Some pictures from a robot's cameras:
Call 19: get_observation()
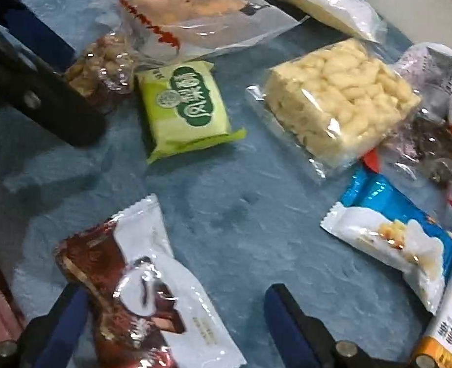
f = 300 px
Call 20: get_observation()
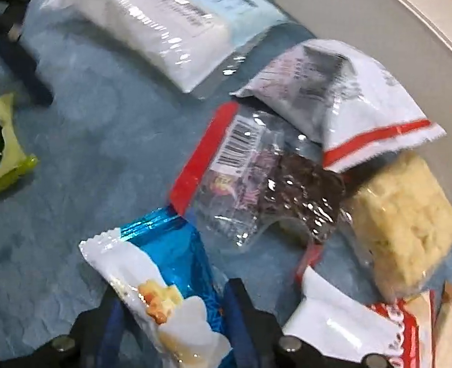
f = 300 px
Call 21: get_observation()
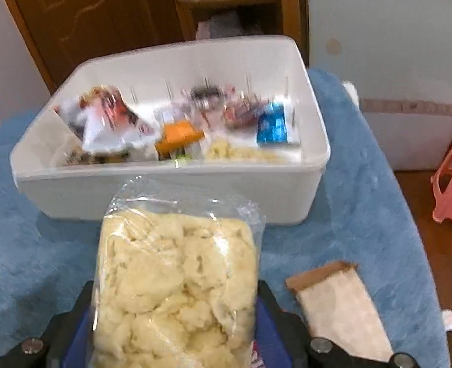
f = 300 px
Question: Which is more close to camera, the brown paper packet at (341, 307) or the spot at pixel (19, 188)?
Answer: brown paper packet at (341, 307)

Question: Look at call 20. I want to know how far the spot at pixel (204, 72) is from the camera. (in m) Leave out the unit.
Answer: 0.164

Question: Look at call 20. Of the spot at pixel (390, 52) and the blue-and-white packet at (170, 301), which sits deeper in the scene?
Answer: spot at pixel (390, 52)

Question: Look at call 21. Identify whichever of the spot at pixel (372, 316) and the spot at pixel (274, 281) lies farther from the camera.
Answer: spot at pixel (274, 281)

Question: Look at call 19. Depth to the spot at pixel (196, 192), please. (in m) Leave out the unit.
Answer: 0.144

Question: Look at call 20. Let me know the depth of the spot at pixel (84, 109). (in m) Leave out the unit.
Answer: 0.157

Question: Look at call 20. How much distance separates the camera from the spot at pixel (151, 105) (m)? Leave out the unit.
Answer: 0.167

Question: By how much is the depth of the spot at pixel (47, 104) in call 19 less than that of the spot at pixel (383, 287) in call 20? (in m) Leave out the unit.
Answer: 0.043

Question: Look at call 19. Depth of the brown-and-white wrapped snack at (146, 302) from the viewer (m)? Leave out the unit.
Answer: 0.107

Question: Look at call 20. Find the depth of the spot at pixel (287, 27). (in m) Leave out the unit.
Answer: 0.235

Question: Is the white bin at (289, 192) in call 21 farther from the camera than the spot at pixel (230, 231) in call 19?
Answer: Yes

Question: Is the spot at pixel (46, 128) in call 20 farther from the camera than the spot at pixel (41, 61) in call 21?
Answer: No

